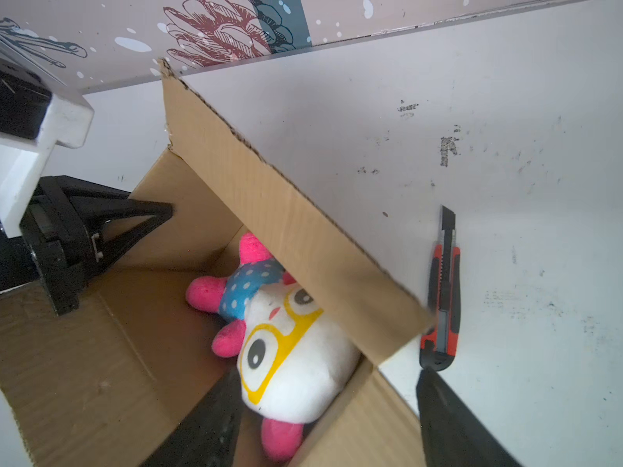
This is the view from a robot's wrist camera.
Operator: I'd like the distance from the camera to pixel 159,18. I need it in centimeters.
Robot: 50.9 centimeters
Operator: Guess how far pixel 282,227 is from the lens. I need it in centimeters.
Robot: 16.0 centimeters
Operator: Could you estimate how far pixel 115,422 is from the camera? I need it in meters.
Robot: 0.189 meters
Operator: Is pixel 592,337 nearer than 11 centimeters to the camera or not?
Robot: no
